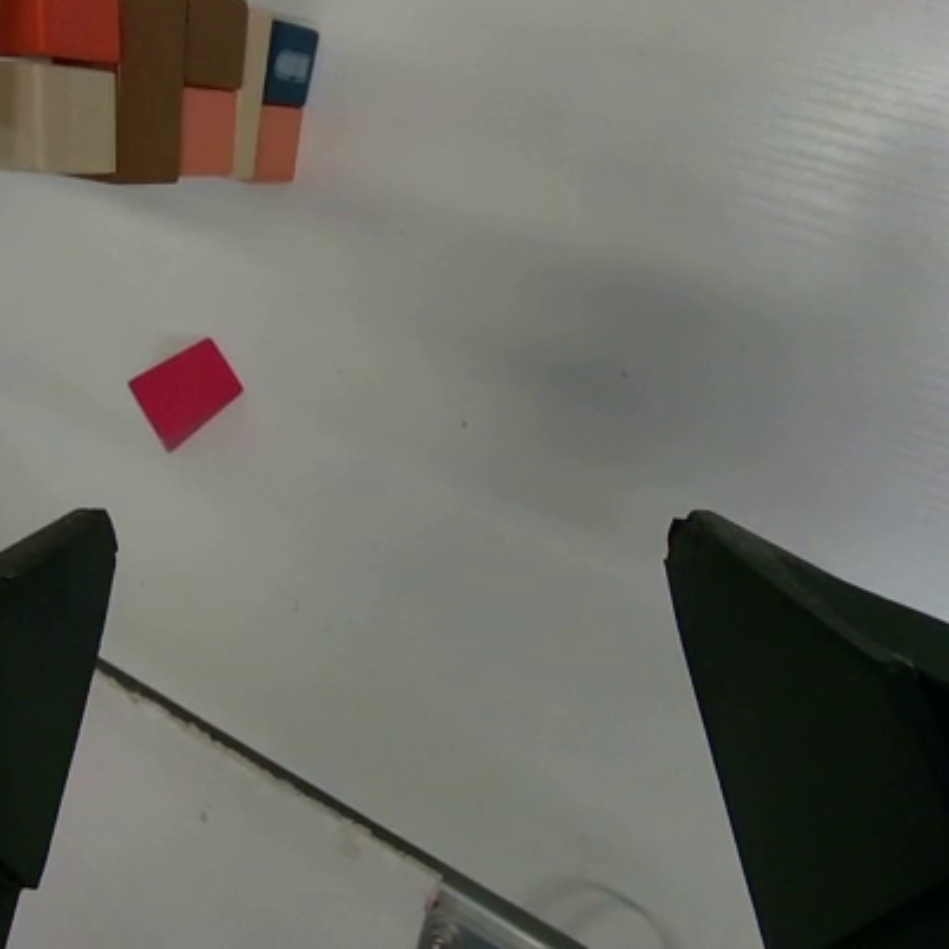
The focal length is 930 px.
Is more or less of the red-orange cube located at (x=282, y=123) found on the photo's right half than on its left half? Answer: Less.
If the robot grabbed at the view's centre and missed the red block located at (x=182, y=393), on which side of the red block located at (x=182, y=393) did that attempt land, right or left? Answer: Right.
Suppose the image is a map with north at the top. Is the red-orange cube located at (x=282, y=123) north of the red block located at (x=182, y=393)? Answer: Yes.
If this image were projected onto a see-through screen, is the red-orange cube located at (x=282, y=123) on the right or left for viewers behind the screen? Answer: Right.
